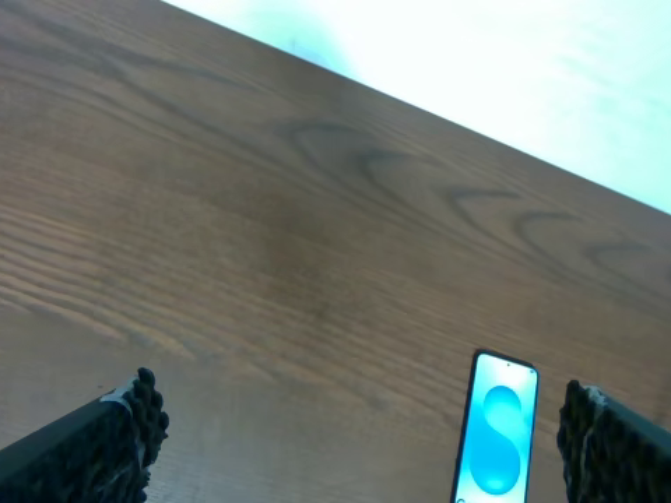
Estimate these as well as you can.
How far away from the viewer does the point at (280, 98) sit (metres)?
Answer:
0.510 m.
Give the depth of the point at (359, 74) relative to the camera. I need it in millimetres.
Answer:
534 mm.
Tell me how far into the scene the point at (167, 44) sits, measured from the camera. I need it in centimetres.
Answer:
49.8 cm.
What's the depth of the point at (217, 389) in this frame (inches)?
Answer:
15.8 in.
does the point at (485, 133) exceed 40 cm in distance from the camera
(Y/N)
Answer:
Y.
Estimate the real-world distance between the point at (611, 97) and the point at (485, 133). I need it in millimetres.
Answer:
146 mm.
